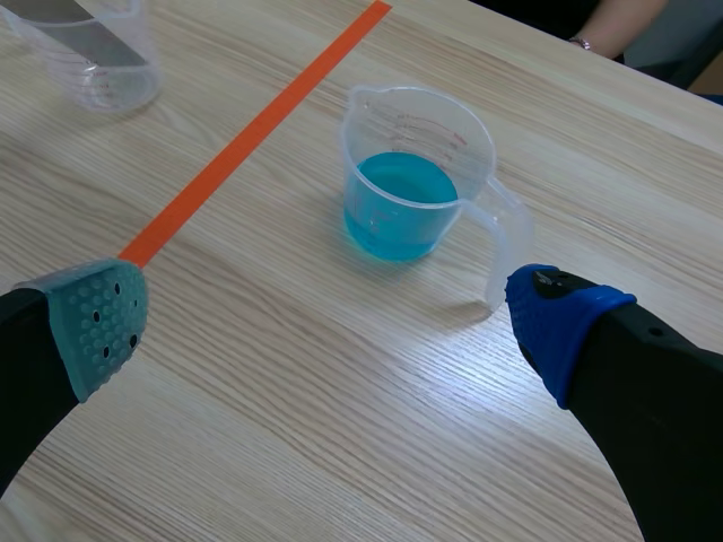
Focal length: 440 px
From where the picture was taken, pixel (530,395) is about 28.4 centimeters away.
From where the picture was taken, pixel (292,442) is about 25.7 centimeters away.
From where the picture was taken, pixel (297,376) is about 27.5 centimeters away.
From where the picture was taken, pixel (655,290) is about 33.2 centimeters away.
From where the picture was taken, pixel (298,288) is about 30.3 centimeters away.
